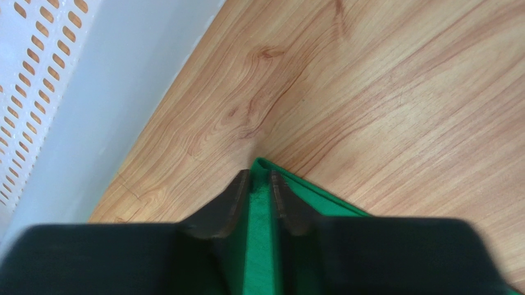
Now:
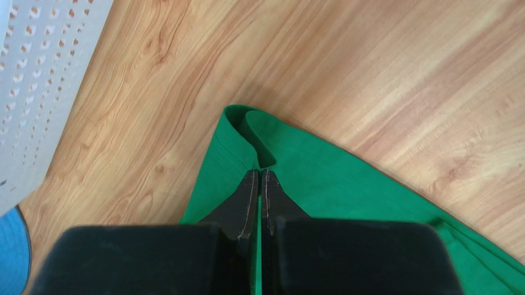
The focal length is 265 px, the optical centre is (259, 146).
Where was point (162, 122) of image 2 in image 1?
hidden
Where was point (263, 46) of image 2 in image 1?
[411, 140]
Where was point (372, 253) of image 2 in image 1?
on the gripper
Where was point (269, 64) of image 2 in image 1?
[414, 163]
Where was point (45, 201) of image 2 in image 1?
hidden
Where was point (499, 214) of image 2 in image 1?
out of view
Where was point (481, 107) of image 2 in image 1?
out of view
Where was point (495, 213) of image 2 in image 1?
out of view
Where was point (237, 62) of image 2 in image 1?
[364, 155]
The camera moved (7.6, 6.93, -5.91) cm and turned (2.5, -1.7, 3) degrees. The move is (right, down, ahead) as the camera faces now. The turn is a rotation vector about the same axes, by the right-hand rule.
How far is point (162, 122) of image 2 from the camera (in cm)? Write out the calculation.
In image 1: hidden, so can't triangulate
Depth by eye ≈ 22.6 cm
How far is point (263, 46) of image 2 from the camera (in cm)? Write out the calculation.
In image 1: (411, 140)
Lens distortion: small
Without the rotation = (411, 140) rotated by (-2.5, 1.7, -3) degrees = (421, 143)
Parallax in x = 421 - 263 = 158 px
Pixels from centre = 421 - 259 = 162 px
Depth = (focal length × move right - pixels from centre × move ahead) / parallax = (265 × 7.6 - 162 × (-5.91)) / 158 = (2014 - (-957.42)) / 158 = 2971.42 / 158 = 18.8 cm
